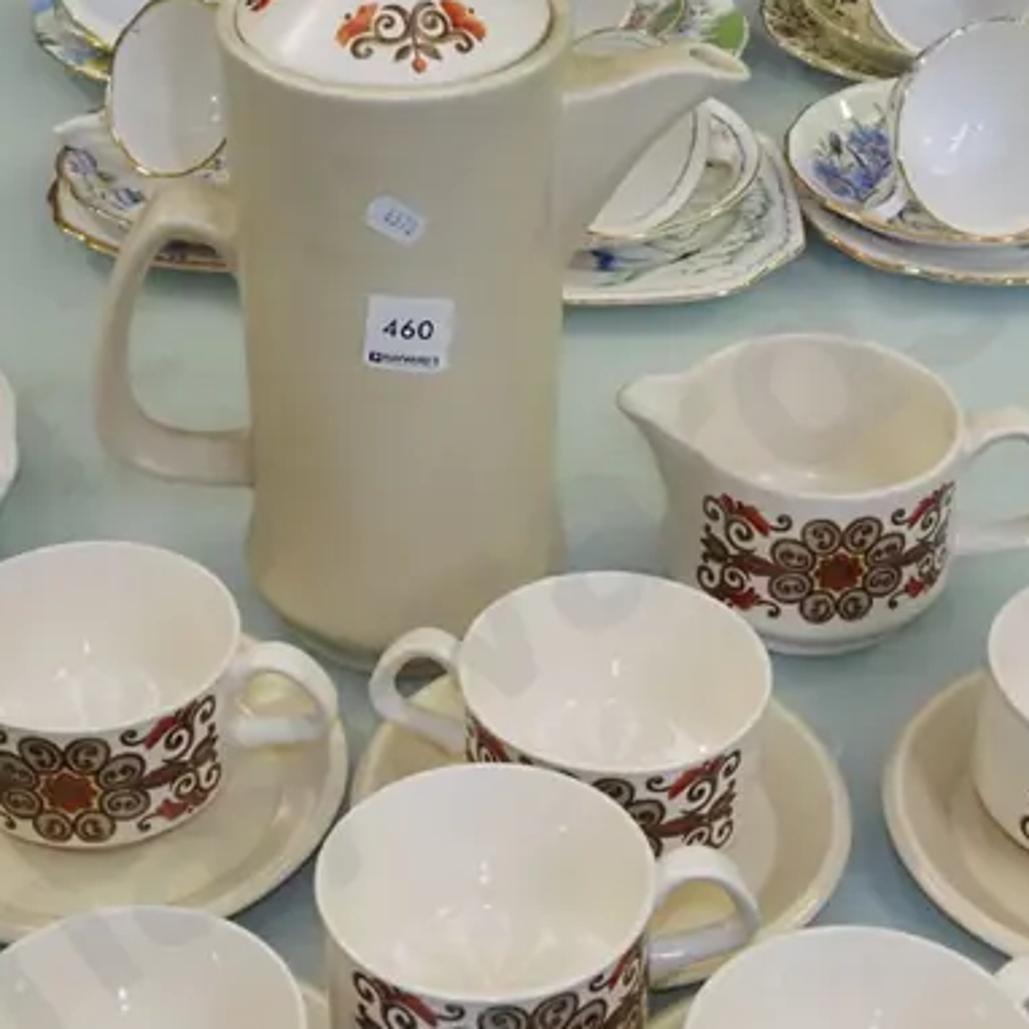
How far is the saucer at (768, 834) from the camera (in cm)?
77.4
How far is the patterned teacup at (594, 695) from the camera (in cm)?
76.5
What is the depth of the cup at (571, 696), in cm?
76.5
